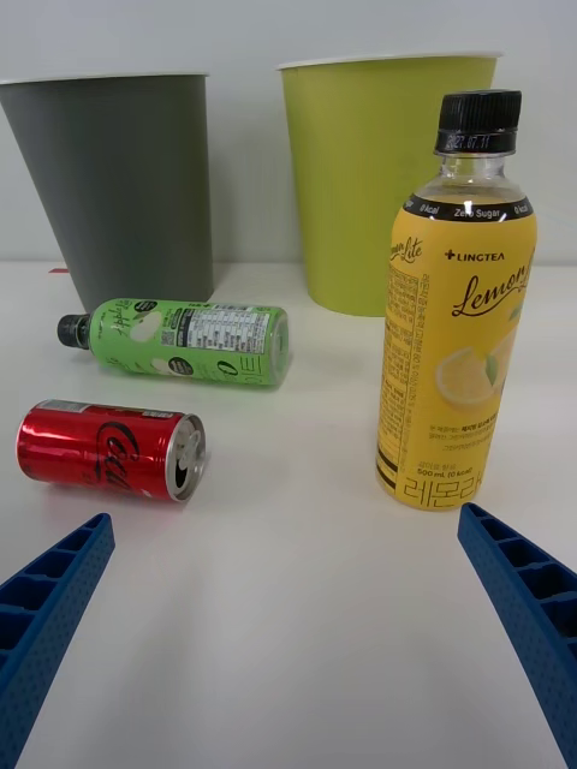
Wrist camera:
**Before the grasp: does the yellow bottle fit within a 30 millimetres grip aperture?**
No.

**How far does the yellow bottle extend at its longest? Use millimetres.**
About 205 millimetres.

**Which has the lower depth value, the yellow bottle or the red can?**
The closer one is the yellow bottle.

